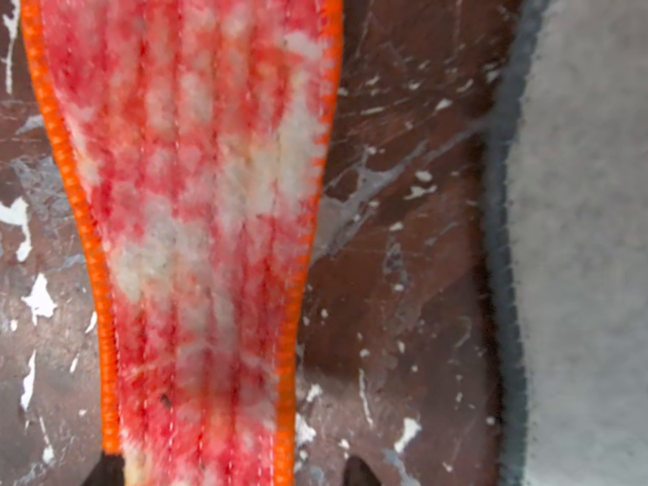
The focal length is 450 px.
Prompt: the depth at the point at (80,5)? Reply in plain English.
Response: The distance between the lens and the point at (80,5) is 9.3 cm.

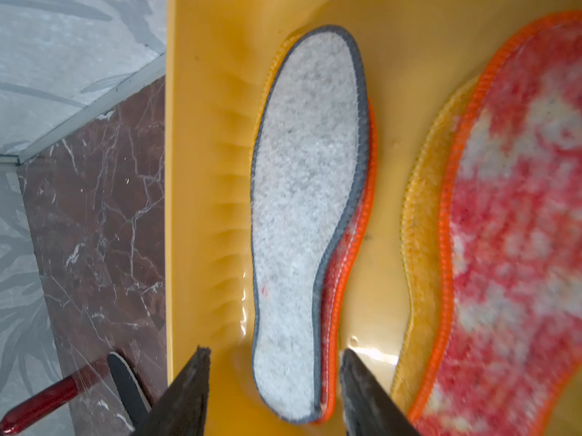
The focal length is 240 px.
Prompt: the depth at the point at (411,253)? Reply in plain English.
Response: The distance between the lens and the point at (411,253) is 14.8 cm.

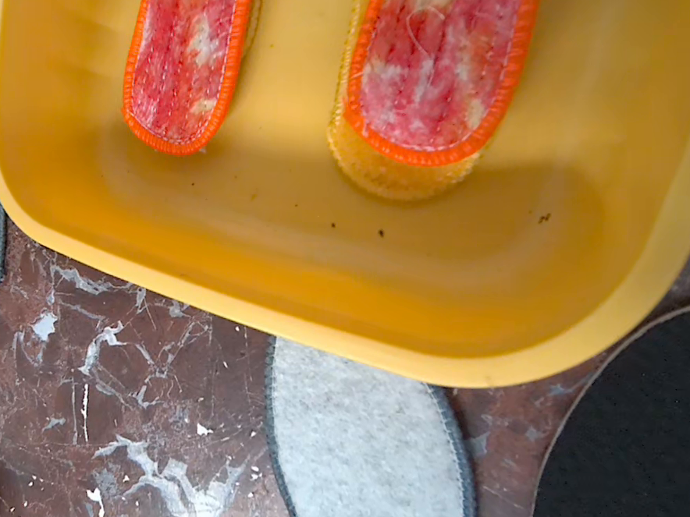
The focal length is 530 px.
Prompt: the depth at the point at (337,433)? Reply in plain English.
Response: The distance between the lens and the point at (337,433) is 23.9 cm.

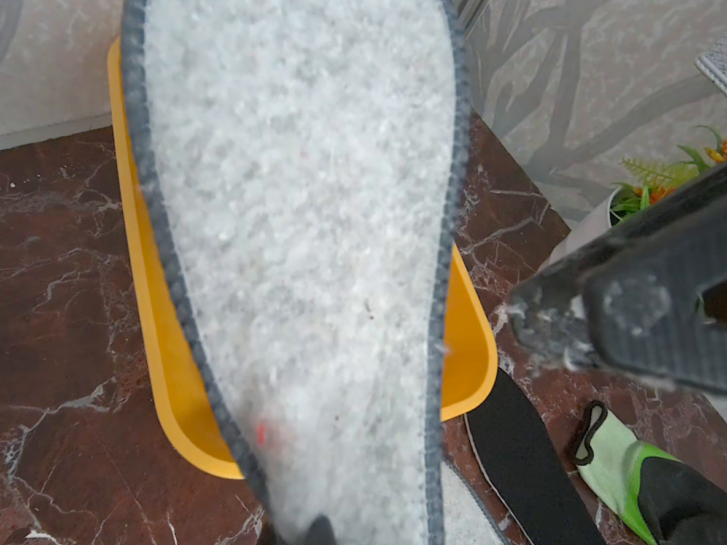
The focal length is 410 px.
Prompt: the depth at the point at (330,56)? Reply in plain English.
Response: The distance between the lens and the point at (330,56) is 10.3 cm.

